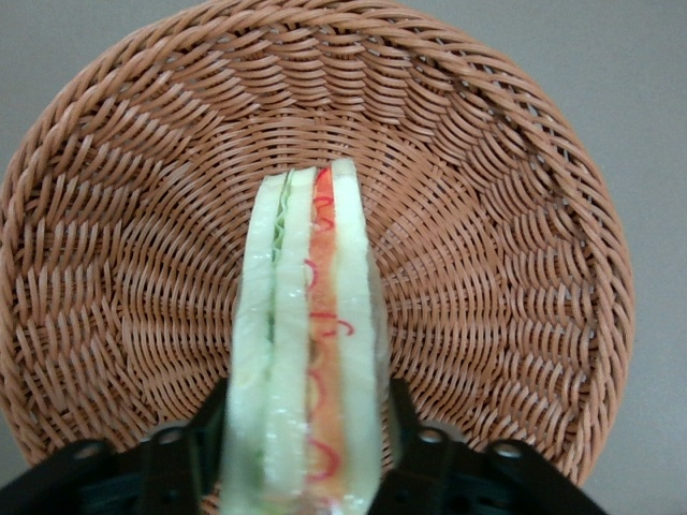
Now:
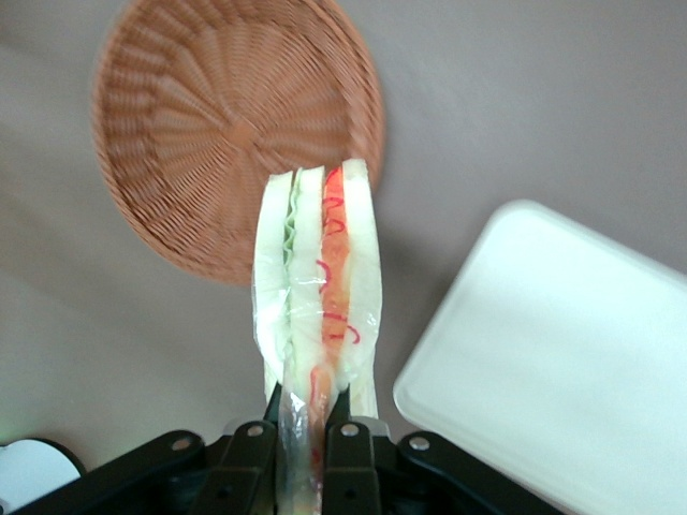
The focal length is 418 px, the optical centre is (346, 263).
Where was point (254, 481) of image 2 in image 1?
on the gripper
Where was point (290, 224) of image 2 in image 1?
moved
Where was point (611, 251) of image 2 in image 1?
out of view
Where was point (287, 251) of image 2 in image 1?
moved
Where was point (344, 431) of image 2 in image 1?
on the gripper
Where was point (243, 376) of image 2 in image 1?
out of view
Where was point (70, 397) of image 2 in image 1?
out of view
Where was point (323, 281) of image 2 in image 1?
moved
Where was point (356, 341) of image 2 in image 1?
moved
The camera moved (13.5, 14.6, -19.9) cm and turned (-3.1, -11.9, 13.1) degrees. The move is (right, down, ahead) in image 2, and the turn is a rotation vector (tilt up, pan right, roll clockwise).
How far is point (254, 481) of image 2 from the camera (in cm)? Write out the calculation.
Same point in image 1: it moves with the camera, so can't triangulate
Depth ≈ 8.9 cm
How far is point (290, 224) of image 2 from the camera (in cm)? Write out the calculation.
Same point in image 1: it moved, so can't triangulate
Depth ≈ 18.3 cm
